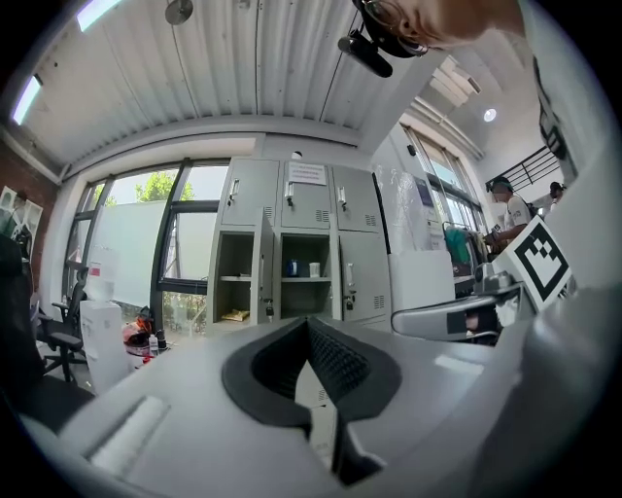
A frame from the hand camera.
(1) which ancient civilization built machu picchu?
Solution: the inca built machu picchu in the 15th century.
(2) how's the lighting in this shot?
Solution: bright, mostly daylight
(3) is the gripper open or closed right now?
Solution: looks partly open
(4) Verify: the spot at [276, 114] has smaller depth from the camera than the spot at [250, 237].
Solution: no
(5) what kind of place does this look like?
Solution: it looks like an indoor workspace or office with big windows and a corrugated ceiling.
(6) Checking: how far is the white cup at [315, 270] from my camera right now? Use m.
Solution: I'd say 0.734 metres.
